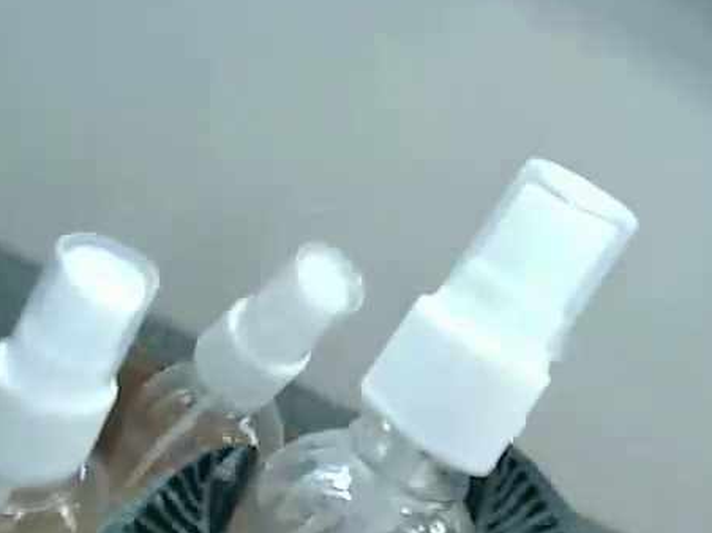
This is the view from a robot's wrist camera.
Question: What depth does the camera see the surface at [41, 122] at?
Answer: The depth is 31.9 cm.

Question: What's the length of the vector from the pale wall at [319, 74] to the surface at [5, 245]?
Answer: About 17.6 cm.

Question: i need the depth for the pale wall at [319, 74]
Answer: The pale wall at [319, 74] sits about 28.9 cm away.

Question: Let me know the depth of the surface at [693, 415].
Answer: That's 32.7 cm.

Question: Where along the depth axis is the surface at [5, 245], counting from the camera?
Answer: Roughly 34.6 cm.

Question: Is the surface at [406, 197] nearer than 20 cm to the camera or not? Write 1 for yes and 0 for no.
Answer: 0

